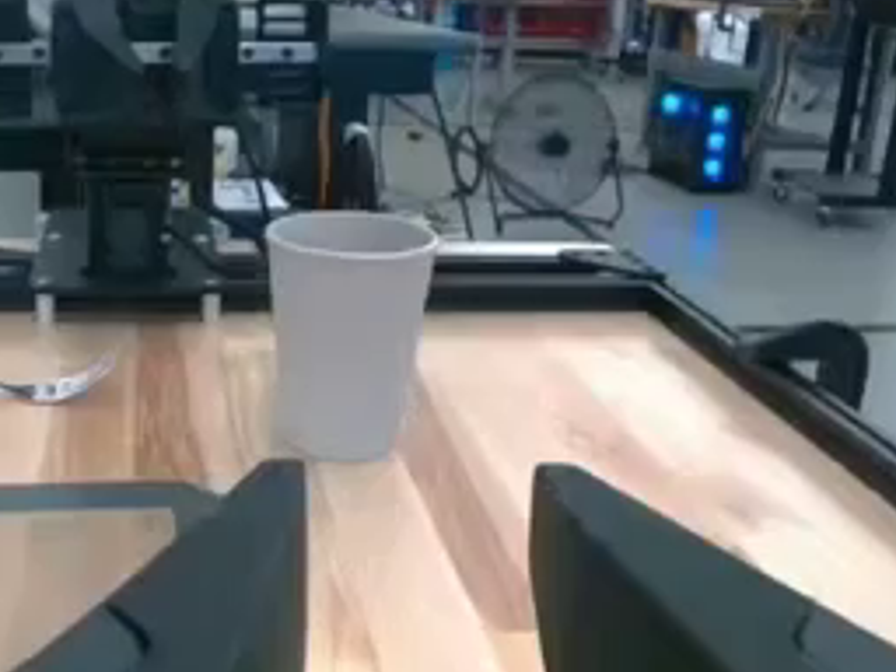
how long the white cup at x=355, y=257 in real life
Answer in inches.
4.9
Please tell me whether the fork at x=43, y=393 or the white cup at x=355, y=257 is farther from the camera.
fork
Looking at the picture, what's the actual width of the white cup at x=355, y=257 (inches)?
2.6
